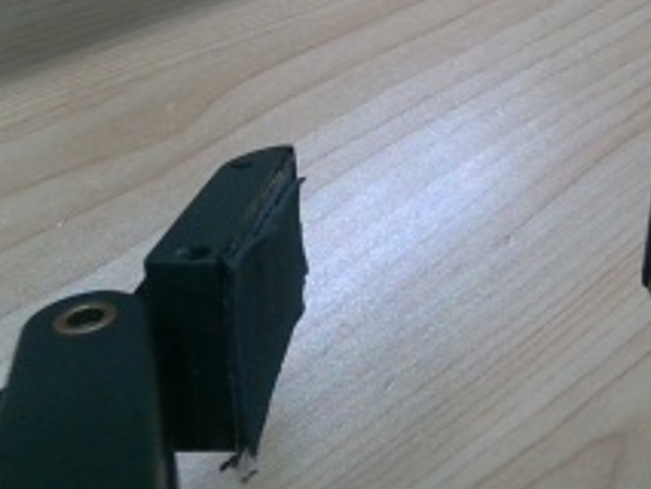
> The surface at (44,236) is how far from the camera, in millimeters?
155
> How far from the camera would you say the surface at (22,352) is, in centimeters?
7.4
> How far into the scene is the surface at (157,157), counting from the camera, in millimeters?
167
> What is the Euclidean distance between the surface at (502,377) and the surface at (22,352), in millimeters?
108
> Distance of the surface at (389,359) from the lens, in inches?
6.0
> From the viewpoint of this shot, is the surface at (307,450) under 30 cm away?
Yes
